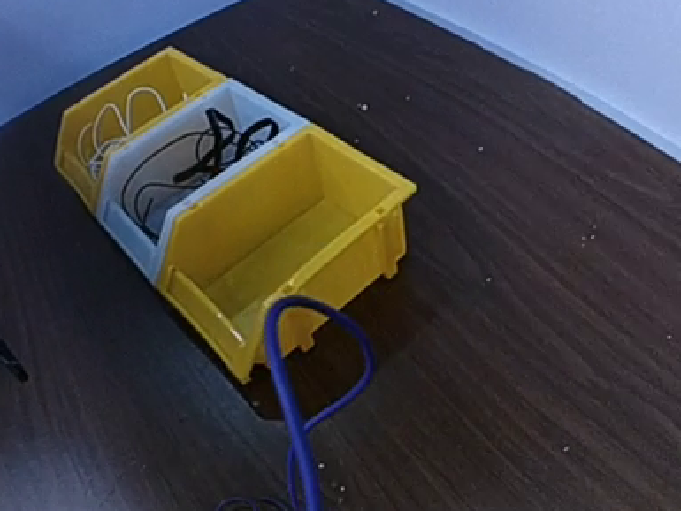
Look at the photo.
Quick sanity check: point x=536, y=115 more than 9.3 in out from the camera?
yep
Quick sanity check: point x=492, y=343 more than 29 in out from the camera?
nope
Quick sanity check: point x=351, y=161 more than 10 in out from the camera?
yep
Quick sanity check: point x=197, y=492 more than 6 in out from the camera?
yep
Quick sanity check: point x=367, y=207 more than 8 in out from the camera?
yep
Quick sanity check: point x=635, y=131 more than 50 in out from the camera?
nope
